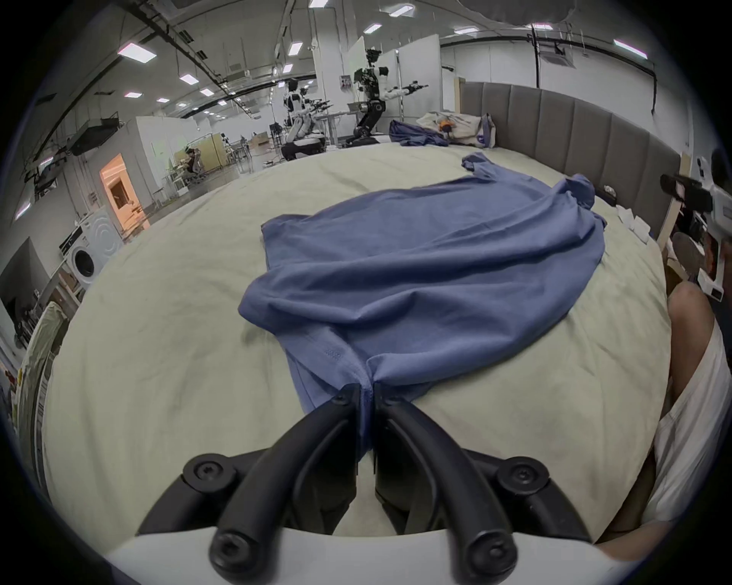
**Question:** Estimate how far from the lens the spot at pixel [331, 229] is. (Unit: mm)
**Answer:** 265 millimetres

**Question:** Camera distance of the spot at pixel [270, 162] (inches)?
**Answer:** 134.0 inches

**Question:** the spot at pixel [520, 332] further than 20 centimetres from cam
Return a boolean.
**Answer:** False

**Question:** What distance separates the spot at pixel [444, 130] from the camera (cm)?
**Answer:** 74.6 centimetres

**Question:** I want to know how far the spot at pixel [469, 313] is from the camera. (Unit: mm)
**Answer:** 153 millimetres

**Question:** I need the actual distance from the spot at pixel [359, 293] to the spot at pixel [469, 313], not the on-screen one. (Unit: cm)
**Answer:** 8.9 centimetres

